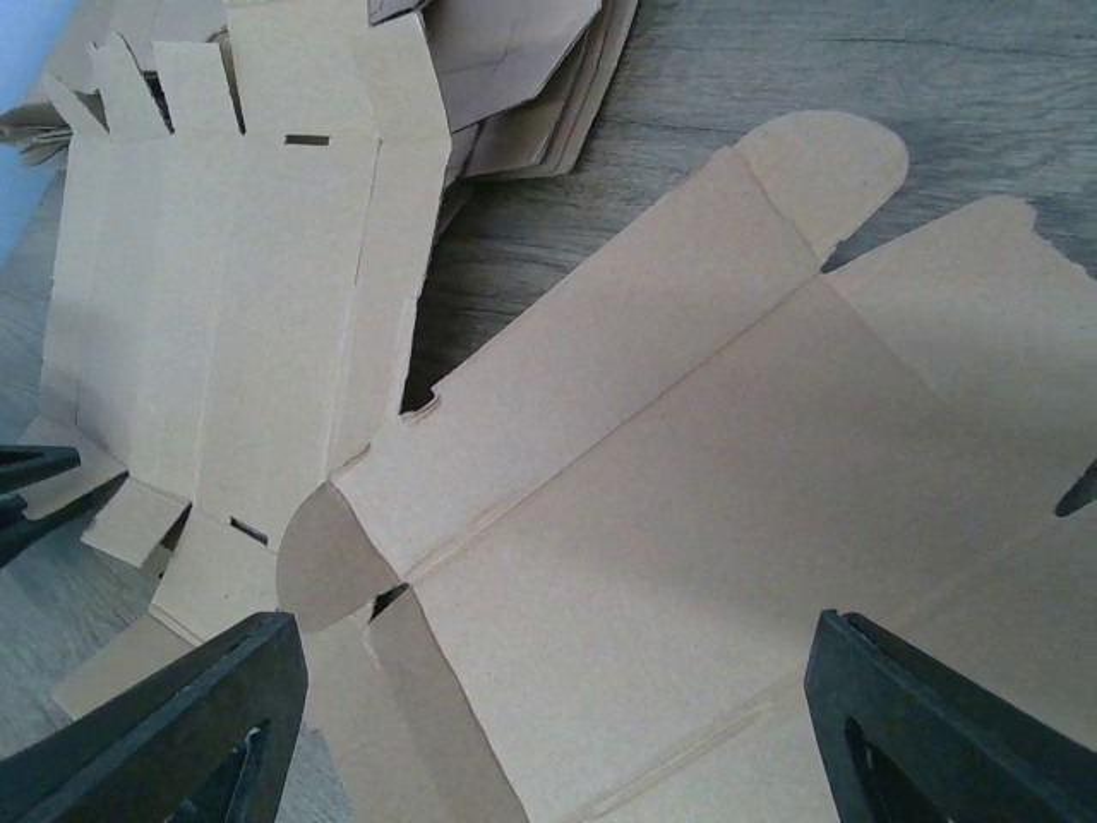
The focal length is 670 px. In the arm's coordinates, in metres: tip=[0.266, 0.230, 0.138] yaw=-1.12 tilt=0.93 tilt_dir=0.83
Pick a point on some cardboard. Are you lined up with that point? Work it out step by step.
Cardboard: pixel (732, 446)
Going straight down, the gripper lands at: (740, 674)
Error right in the picture ≈ 0.005 m
Error up in the picture ≈ 0.071 m
Picture right, in the arm's axes = (cos(yaw), sin(yaw)) = (cos(-1.12), sin(-1.12)) = (0.436, -0.900)
Picture up, in the arm's axes = (-sin(yaw), cos(yaw)) = (0.900, 0.436)
Move = error right · picture right + error up · picture up = 0.005 · (0.436, -0.900) + 0.071 · (0.900, 0.436) = (0.066, 0.026) m
Target = tip + move = (0.266, 0.230) + (0.066, 0.026) = (0.332, 0.256) m
Distance to move = √(0.066² + 0.026²) = 0.071 m
Lined up (within 0.02 m)? 0.071 ≥ 0.02, so no
